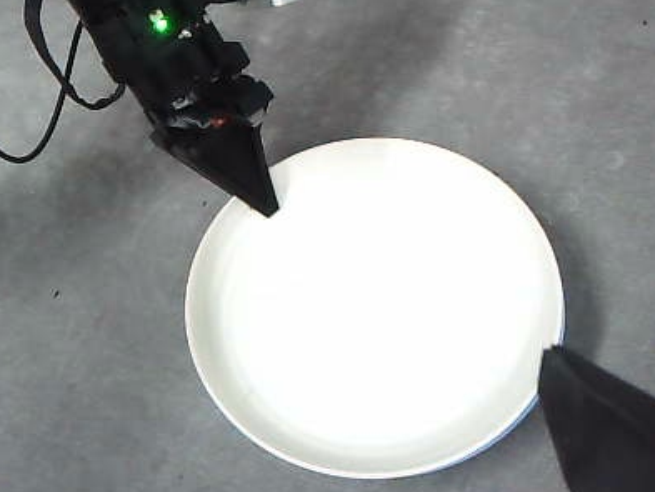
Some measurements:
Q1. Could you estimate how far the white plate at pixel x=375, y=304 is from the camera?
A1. 0.463 m or so.

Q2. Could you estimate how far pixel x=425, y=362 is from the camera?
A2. 0.439 m or so.

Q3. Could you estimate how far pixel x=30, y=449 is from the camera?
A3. 0.461 m or so.

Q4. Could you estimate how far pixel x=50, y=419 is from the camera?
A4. 0.468 m or so.

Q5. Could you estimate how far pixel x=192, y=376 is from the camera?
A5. 0.467 m or so.

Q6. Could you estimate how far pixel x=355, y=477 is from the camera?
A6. 0.419 m or so.

